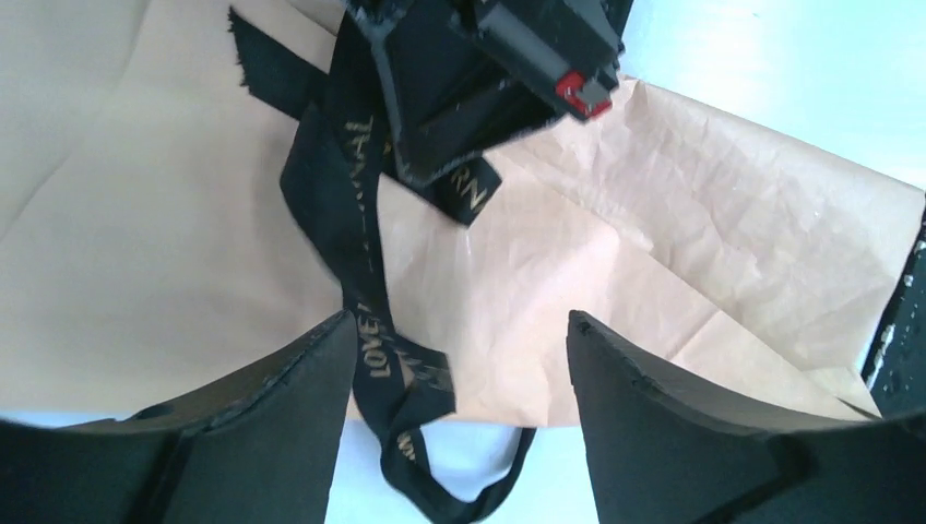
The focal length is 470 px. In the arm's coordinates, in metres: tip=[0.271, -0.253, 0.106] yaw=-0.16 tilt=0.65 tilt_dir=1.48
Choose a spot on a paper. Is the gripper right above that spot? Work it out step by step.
Paper: at (669, 221)
Where the gripper would land: (469, 267)
Gap right in the image ≈ 0.093 m
Gap up in the image ≈ 0.021 m
Image right, in the arm's axes = (cos(yaw), sin(yaw)) = (cos(-0.16), sin(-0.16)) = (0.987, -0.159)
Image up, in the arm's axes = (-sin(yaw), cos(yaw)) = (0.159, 0.987)
Move = gap right × image right + gap up × image up = 0.093 × (0.987, -0.159) + 0.021 × (0.159, 0.987) = (0.095, 0.006) m
Target = tip + move = (0.271, -0.253) + (0.095, 0.006) = (0.366, -0.247) m
Distance to move = √(0.095² + 0.006²) = 0.095 m
Lined up (within 0.02 m)? 0.095 ≥ 0.02, so no
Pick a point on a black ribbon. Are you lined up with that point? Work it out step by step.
Black ribbon: at (339, 158)
Where the gripper would land: (469, 267)
Gap right in the image ≈ -0.048 m
Gap up in the image ≈ 0.050 m
Image right, in the arm's axes = (cos(yaw), sin(yaw)) = (cos(-0.16), sin(-0.16)) = (0.987, -0.159)
Image up, in the arm's axes = (-sin(yaw), cos(yaw)) = (0.159, 0.987)
Move = gap right × image right + gap up × image up = -0.048 × (0.987, -0.159) + 0.050 × (0.159, 0.987) = (-0.039, 0.057) m
Target = tip + move = (0.271, -0.253) + (-0.039, 0.057) = (0.232, -0.196) m
Distance to move = √((-0.039)² + 0.057²) = 0.069 m
Lined up (within 0.02 m)? 0.069 ≥ 0.02, so no
